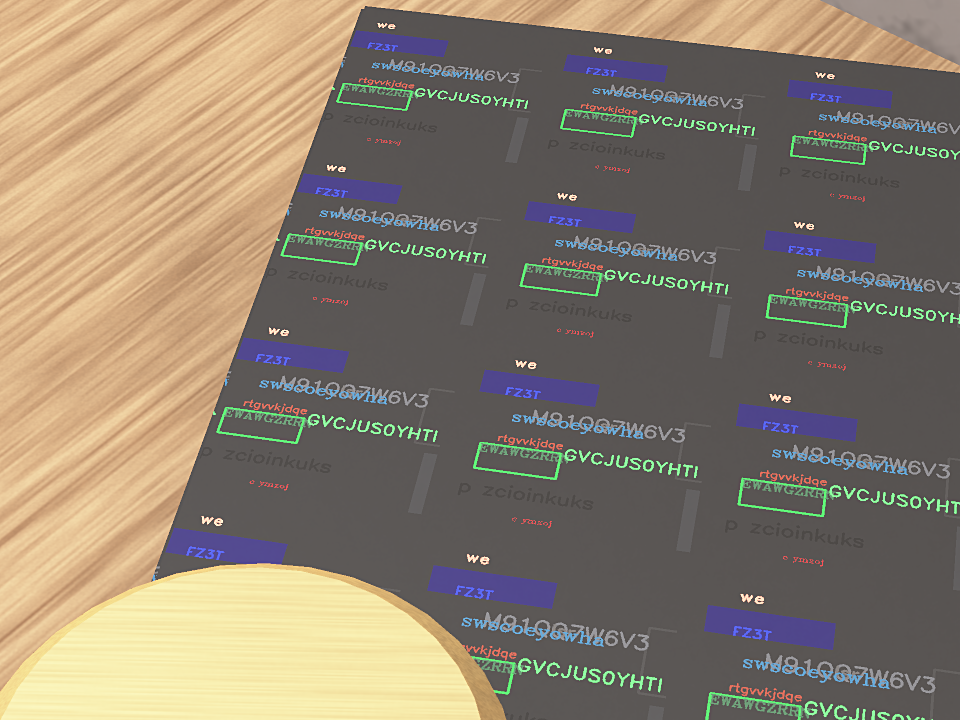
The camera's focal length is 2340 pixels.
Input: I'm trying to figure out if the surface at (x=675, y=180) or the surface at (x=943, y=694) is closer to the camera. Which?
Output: The surface at (x=943, y=694) is closer to the camera.
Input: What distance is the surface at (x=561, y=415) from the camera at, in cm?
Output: Maybe 48.5 centimetres.
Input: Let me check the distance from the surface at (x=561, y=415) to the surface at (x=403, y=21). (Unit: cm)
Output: Close to 13.7 centimetres.
